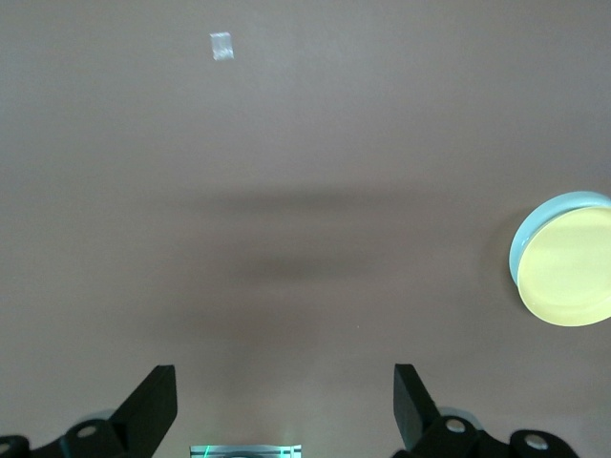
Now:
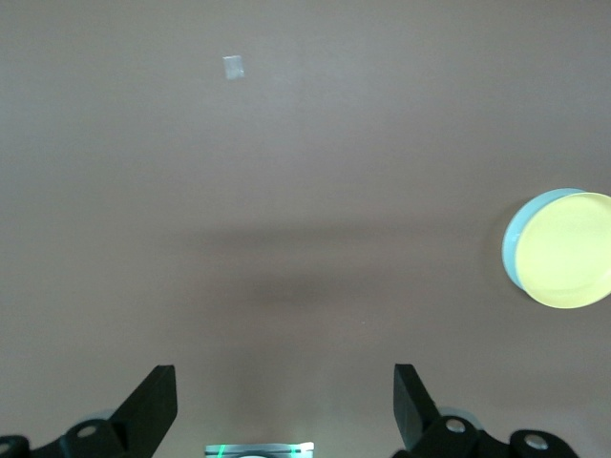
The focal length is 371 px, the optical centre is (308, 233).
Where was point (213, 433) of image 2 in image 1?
[199, 432]
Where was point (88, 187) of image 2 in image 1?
[60, 177]
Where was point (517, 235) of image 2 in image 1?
[527, 239]
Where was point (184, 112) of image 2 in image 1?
[166, 96]
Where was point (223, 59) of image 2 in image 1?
[210, 37]
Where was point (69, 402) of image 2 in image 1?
[47, 400]
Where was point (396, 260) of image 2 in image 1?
[396, 262]
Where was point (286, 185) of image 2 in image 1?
[279, 180]
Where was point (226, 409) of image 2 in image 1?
[213, 410]
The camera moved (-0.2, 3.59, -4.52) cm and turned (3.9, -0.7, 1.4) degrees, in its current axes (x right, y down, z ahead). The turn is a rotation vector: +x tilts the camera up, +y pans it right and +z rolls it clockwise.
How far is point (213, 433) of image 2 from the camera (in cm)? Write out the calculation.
Match in image 1: (199, 432)
Lens distortion: small
With the camera's turn undone = (199, 432) rotated by (-3.9, 0.7, -1.4) degrees = (205, 468)
Parallax in y = 468 - 433 = 35 px
Pixels from centre = 468 - 233 = 235 px
Depth = (focal length * move down - pixels from centre * move ahead) / parallax = (371 * 3.59 - 235 * (-4.52)) / 35 = (1331.89 - (-1062.2)) / 35 = 2394.09 / 35 = 68.4 cm
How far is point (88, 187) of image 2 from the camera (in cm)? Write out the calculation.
Match in image 1: (60, 177)
Lens distortion: small
With the camera's turn undone = (60, 177) rotated by (-3.9, 0.7, -1.4) degrees = (67, 209)
Parallax in y = 209 - 187 = 22 px
Pixels from centre = 209 - 233 = -24 px
Depth = (focal length * move down - pixels from centre * move ahead) / parallax = (371 * 3.59 - (-24) * (-4.52)) / 22 = (1331.89 - 108.48) / 22 = 1223.41 / 22 = 55.6 cm
